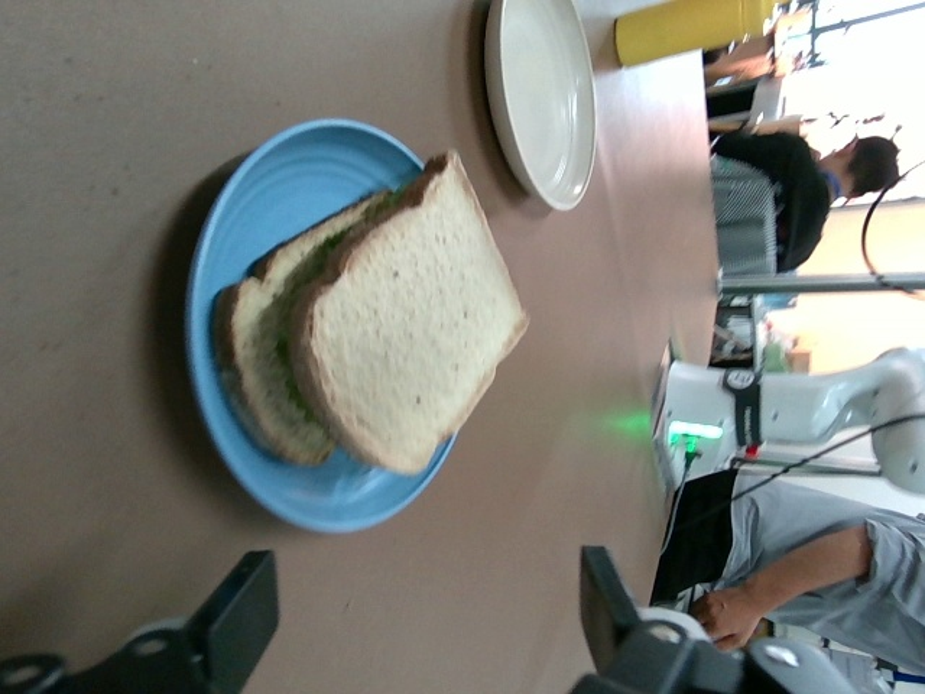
Work out how much the end effector should move sideways and vertically to point at the blue plate seen at column 320, row 165. Give it in mm. Number only. Use signs: + is right and up.
[-63, 145]

Work out how much the end effector should move sideways and vertically to point at the bread slice seen at column 402, row 333. Give it in mm. Number only. Positive means right and up.
[-21, 62]

Estimate how far from the lens the blue plate seen at column 320, row 165 is. Give it in mm. Number only.
279

How far forward until the jaws are level with the bread slice seen at column 402, row 333 in mm? Number only.
116

